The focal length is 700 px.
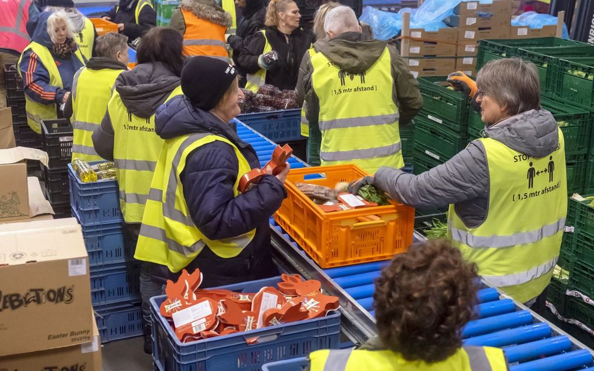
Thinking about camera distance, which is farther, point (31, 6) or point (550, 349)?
point (31, 6)

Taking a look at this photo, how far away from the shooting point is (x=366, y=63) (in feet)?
14.3

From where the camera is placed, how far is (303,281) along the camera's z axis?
2.95 meters

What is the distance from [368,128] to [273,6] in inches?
91.5

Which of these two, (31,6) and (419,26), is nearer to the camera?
(31,6)

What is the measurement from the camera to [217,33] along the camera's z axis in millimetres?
6941

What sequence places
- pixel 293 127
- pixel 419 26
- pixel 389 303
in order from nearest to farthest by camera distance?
pixel 389 303 < pixel 293 127 < pixel 419 26

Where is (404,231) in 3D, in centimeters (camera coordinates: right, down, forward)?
(50, 21, 324)

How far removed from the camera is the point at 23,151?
443 centimetres

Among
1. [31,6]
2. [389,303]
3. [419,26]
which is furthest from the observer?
[419,26]

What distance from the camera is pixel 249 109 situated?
616 cm

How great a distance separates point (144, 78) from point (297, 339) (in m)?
2.08

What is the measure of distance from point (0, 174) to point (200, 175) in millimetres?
1389

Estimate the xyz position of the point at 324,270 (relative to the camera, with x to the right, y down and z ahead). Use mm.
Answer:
(123, 380, 3141)

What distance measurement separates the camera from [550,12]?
11461mm

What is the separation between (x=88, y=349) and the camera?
9.24 feet

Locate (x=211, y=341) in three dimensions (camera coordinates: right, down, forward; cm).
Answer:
(-30, 55, 248)

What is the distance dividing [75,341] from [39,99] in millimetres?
4046

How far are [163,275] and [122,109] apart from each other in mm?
1230

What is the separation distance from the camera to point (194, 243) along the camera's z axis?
3.06m

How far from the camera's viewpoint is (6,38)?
25.9ft

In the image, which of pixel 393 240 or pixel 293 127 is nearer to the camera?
pixel 393 240

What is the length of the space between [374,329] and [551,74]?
3.78 metres
